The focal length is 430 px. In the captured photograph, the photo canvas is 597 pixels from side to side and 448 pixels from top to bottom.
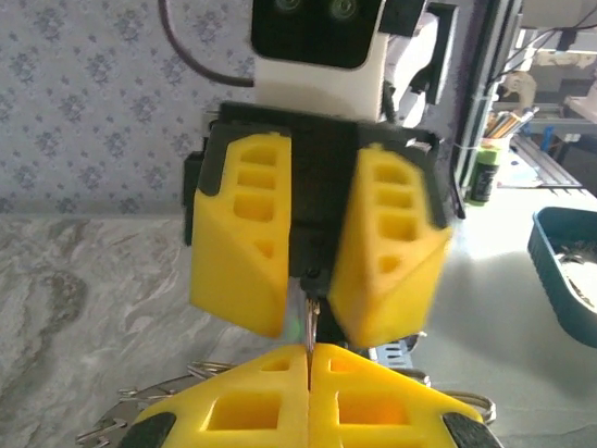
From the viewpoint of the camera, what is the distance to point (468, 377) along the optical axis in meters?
0.49

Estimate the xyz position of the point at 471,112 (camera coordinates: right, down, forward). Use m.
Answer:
(0.282, -0.182, 0.687)

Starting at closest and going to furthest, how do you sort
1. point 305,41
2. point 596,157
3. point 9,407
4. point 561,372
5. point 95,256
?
point 305,41 < point 9,407 < point 561,372 < point 95,256 < point 596,157

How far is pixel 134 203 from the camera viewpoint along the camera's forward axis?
801mm

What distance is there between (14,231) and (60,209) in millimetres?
128

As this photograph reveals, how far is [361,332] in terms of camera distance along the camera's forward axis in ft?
0.33

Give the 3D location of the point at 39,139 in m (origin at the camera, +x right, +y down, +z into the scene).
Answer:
(-0.442, -0.144, 0.721)

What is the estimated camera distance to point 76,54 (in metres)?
0.64

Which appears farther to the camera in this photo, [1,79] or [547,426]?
[1,79]

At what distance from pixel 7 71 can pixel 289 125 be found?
27.67 inches

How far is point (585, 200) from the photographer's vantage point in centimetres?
81.9

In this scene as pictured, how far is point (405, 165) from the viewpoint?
138 mm

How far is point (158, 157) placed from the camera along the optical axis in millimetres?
749

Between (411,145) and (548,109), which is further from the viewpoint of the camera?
(548,109)

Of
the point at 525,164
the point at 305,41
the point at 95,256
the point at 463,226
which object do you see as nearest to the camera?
the point at 305,41

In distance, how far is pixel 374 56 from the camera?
6.02 inches

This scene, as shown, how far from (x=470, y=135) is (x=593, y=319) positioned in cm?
34.4

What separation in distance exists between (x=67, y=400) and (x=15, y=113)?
0.49 m

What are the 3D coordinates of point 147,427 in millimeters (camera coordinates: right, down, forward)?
(-22, 29, 62)

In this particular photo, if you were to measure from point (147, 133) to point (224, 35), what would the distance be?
0.21 meters

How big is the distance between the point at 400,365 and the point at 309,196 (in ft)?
1.31

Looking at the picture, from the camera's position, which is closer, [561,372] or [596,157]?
[561,372]

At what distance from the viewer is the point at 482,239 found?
705 millimetres
